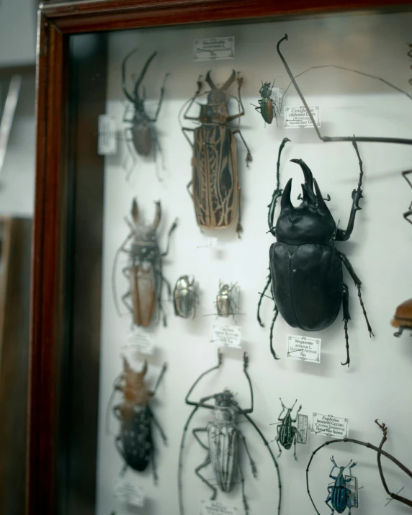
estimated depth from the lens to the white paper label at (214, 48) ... 40.2 cm.
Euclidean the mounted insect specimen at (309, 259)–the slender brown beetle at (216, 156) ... 9.2 cm.
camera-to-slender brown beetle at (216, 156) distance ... 42.3 cm.
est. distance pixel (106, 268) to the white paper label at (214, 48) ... 16.4 cm.
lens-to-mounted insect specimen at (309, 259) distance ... 39.5 cm.
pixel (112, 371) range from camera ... 45.6 cm.
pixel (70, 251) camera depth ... 43.2 cm.
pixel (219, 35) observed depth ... 39.6 cm.
